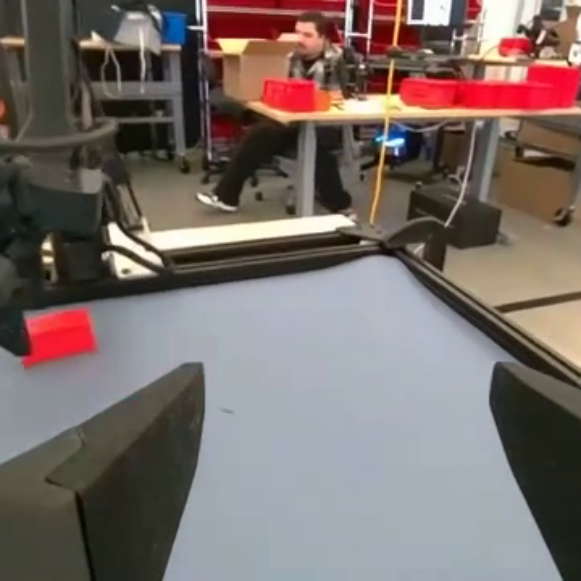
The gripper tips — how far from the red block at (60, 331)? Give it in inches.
Distance is 15.3 in.

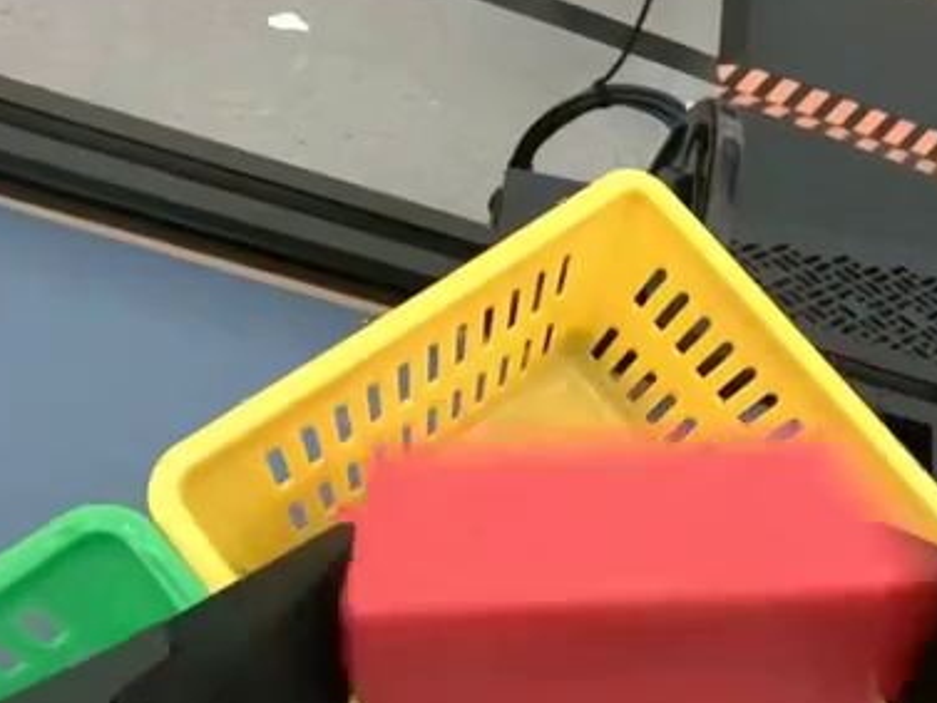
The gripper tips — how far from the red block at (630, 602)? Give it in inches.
Distance is 1.1 in.

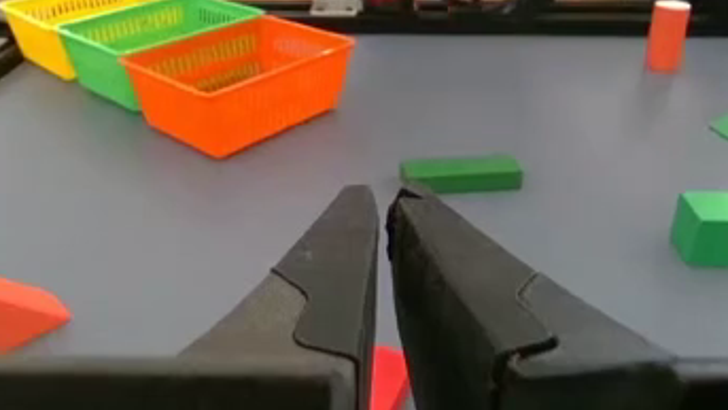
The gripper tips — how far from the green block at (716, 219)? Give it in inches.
Distance is 12.3 in.

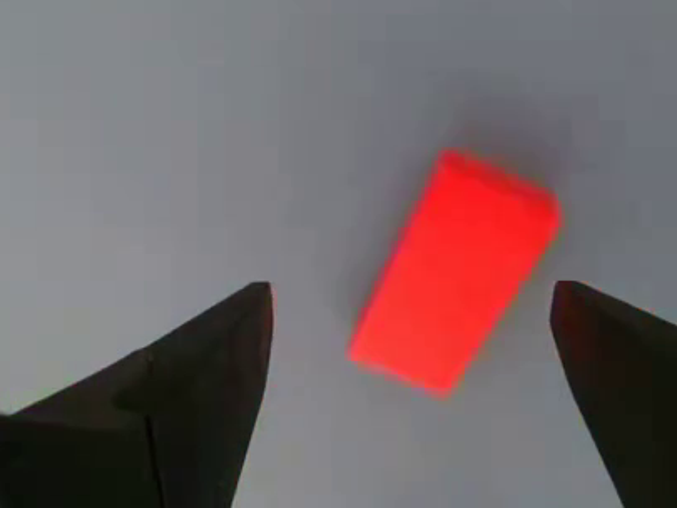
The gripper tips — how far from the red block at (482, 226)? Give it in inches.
Distance is 1.1 in.

